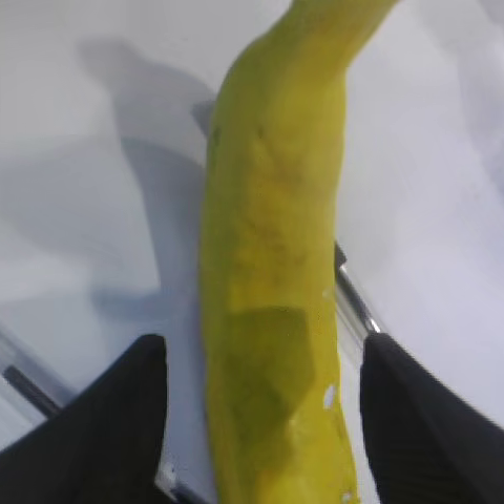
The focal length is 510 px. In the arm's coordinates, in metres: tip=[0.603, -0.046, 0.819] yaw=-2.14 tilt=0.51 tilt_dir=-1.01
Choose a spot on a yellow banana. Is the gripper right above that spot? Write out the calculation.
Yellow banana: pixel (279, 440)
Spot straight below the gripper: (253, 363)
Gap right in the picture ≈ 0.007 m
Gap up in the picture ≈ -0.019 m
Picture right, in the arm's axes = (cos(yaw), sin(yaw)) = (cos(-2.14), sin(-2.14)) = (-0.539, -0.842)
Picture up, in the arm's axes = (-sin(yaw), cos(yaw)) = (0.842, -0.539)
Move = gap right × picture right + gap up × picture up = 0.007 × (-0.539, -0.842) + (-0.019) × (0.842, -0.539) = (-0.020, 0.004) m
New position = tip + move = (0.603, -0.046) + (-0.020, 0.004) = (0.583, -0.042) m
Distance to move = √((-0.020)² + 0.004²) = 0.02040 m
Lined up (within 0.02 m)? 0.02040 ≥ 0.02, so no
